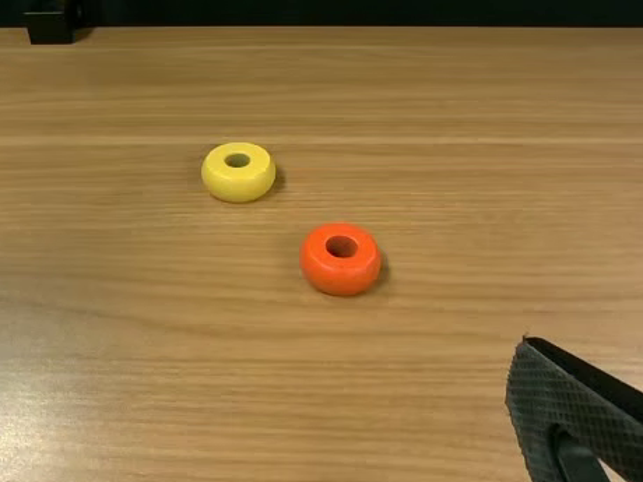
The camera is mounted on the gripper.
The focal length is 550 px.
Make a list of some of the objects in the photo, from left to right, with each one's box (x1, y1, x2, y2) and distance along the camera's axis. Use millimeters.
1. yellow ring: [201, 143, 275, 203], 350 mm
2. red ring: [301, 224, 380, 296], 286 mm

